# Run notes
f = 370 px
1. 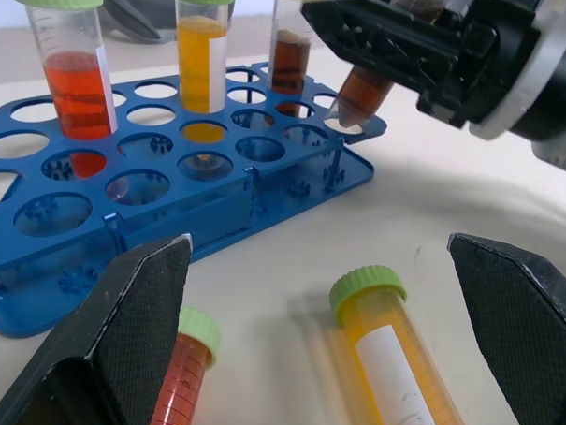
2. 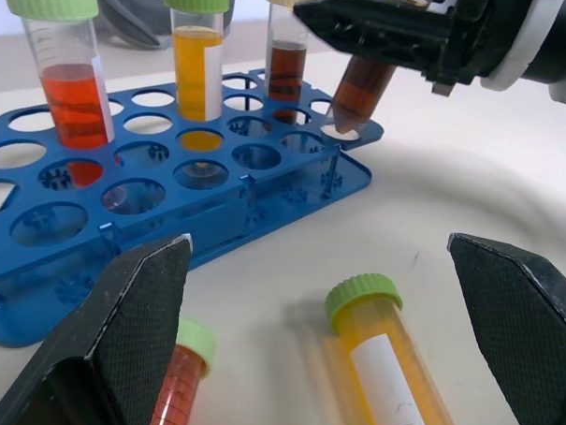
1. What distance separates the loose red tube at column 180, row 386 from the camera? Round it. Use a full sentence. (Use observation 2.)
The z-distance from the camera to the loose red tube at column 180, row 386 is 12 cm.
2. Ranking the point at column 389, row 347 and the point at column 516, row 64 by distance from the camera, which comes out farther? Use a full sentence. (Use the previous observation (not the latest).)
Of the two, the point at column 389, row 347 and the point at column 516, row 64, the farther is the point at column 516, row 64.
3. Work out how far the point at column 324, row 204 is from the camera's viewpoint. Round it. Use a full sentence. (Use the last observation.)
In camera coordinates, the point at column 324, row 204 has a depth of 25 cm.
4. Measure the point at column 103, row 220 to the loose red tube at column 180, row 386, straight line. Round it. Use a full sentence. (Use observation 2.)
A string stretched from the point at column 103, row 220 to the loose red tube at column 180, row 386 would measure 7 cm.
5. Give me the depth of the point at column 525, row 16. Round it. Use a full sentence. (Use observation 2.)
The depth of the point at column 525, row 16 is 16 cm.
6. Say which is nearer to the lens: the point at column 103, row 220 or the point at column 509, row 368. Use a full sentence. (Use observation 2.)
Between the point at column 509, row 368 and the point at column 103, row 220, the nearer to the camera turns out to be the point at column 509, row 368.
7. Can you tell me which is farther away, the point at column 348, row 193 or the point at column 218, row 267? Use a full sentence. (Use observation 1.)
Between the point at column 348, row 193 and the point at column 218, row 267, the one lying at greater depth is the point at column 348, row 193.
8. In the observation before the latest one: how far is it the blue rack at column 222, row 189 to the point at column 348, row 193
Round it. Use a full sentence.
The blue rack at column 222, row 189 and the point at column 348, row 193 are 11 cm apart.
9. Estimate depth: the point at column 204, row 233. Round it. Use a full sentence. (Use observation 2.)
The z-distance from the camera to the point at column 204, row 233 is 19 cm.
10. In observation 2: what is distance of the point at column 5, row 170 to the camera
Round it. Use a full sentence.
The camera sees the point at column 5, row 170 at a depth of 17 cm.
